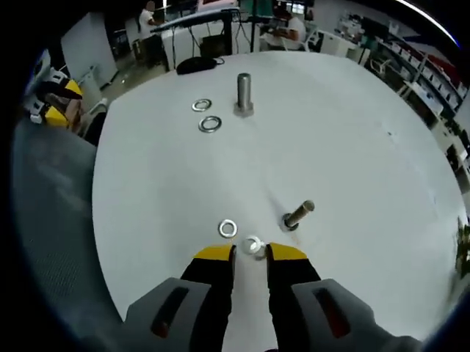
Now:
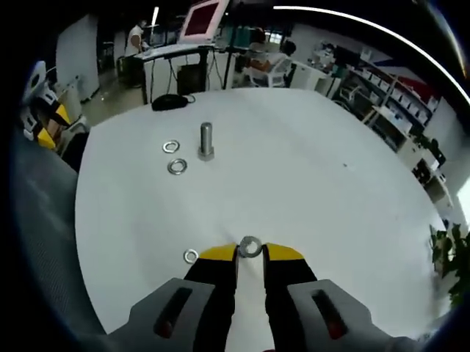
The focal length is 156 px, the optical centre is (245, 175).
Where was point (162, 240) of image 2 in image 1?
[192, 210]
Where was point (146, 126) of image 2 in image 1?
[172, 89]
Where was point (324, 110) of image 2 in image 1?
[360, 77]
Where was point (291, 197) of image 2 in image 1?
[341, 161]
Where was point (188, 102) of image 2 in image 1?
[217, 63]
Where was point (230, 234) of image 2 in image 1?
[277, 200]
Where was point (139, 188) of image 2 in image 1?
[165, 151]
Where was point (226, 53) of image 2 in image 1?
[249, 23]
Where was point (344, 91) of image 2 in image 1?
[375, 63]
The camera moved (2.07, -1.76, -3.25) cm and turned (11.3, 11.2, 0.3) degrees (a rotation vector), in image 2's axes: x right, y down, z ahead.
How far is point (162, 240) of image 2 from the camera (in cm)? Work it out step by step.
Same point in image 1: (192, 210)
Lens distortion: too large to triangulate
Depth ≈ 16.8 cm
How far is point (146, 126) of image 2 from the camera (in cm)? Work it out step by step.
Same point in image 1: (172, 89)
Lens distortion: too large to triangulate
Depth ≈ 31.8 cm
